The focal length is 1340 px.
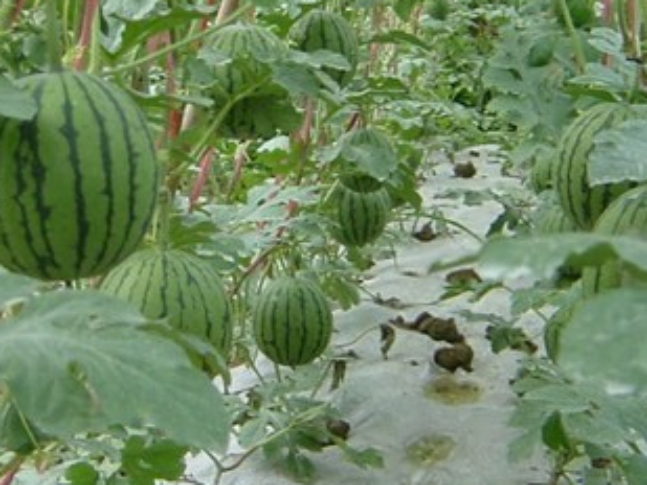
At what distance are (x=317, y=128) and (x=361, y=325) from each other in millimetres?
1112

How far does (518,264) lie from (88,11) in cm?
115

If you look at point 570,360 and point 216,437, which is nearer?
point 570,360

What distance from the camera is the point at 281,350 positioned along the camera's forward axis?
3.59 m

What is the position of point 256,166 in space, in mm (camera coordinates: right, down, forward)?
(-242, -276, 4798)

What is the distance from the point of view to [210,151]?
3.28 m

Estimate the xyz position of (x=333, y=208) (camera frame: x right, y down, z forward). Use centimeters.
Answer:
(3, -10, 388)

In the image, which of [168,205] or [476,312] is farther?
[476,312]

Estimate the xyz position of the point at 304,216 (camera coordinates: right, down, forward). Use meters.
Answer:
(-0.05, -0.07, 3.72)

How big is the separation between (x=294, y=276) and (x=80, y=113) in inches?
97.0

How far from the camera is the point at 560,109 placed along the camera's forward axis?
9.69ft

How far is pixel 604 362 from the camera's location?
2.36ft

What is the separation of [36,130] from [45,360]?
0.47m

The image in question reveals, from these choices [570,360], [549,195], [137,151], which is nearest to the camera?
[570,360]

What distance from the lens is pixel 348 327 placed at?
201 inches

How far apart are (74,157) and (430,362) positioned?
347 centimetres

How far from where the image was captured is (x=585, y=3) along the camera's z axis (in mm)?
3275

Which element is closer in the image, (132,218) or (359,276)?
(132,218)

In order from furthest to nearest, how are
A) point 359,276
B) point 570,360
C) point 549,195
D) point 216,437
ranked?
point 359,276 > point 549,195 > point 216,437 > point 570,360

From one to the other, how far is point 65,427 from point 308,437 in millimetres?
2929

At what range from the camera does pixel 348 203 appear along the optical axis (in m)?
3.82

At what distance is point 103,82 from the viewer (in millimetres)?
1461

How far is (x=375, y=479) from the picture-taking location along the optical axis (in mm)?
3845
